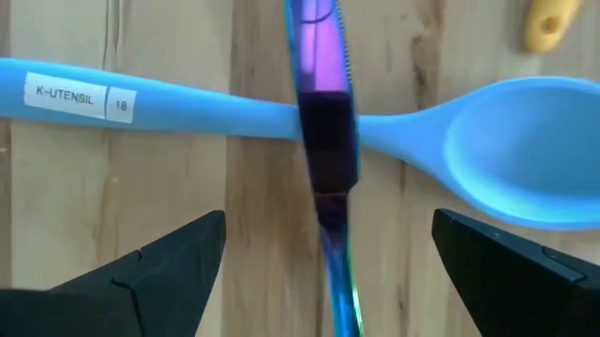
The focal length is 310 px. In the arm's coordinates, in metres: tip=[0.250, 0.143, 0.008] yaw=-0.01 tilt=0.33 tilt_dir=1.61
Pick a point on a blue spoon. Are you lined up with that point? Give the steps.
Blue spoon: pixel (504, 141)
Spot straight below the gripper: (334, 218)
Offset right in the image ≈ 0.065 m
Offset up in the image ≈ 0.029 m
Image right, in the arm's axes = (cos(yaw), sin(yaw)) = (cos(-0.01), sin(-0.01)) = (1.000, -0.010)
Image up, in the arm's axes = (-sin(yaw), cos(yaw)) = (0.010, 1.000)
Move = offset right × image right + offset up × image up = 0.065 × (1.000, -0.010) + 0.029 × (0.010, 1.000) = (0.065, 0.028) m
Goal = tip + move = (0.250, 0.143) + (0.065, 0.028) = (0.315, 0.171) m
Length of the move = √(0.065² + 0.028²) = 0.071 m
Lined up (within 0.02 m)? 0.071 ≥ 0.02, so no
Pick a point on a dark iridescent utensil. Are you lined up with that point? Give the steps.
Dark iridescent utensil: pixel (315, 28)
Spot straight below the gripper: (334, 218)
Offset right in the image ≈ -0.008 m
Offset up in the image ≈ 0.065 m
Image right, in the arm's axes = (cos(yaw), sin(yaw)) = (cos(-0.01), sin(-0.01)) = (1.000, -0.010)
Image up, in the arm's axes = (-sin(yaw), cos(yaw)) = (0.010, 1.000)
Move = offset right × image right + offset up × image up = -0.008 × (1.000, -0.010) + 0.065 × (0.010, 1.000) = (-0.007, 0.065) m
Goal = tip + move = (0.250, 0.143) + (-0.007, 0.065) = (0.243, 0.208) m
Length of the move = √((-0.007)² + 0.065²) = 0.065 m
Lined up (within 0.02 m)? 0.065 ≥ 0.02, so no
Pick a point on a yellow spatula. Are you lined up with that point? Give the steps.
Yellow spatula: pixel (550, 14)
Spot straight below the gripper: (334, 218)
Offset right in the image ≈ 0.087 m
Offset up in the image ≈ 0.080 m
Image right, in the arm's axes = (cos(yaw), sin(yaw)) = (cos(-0.01), sin(-0.01)) = (1.000, -0.010)
Image up, in the arm's axes = (-sin(yaw), cos(yaw)) = (0.010, 1.000)
Move = offset right × image right + offset up × image up = 0.087 × (1.000, -0.010) + 0.080 × (0.010, 1.000) = (0.088, 0.079) m
Goal = tip + move = (0.250, 0.143) + (0.088, 0.079) = (0.338, 0.222) m
Length of the move = √(0.088² + 0.079²) = 0.118 m
Lined up (within 0.02 m)? 0.118 ≥ 0.02, so no
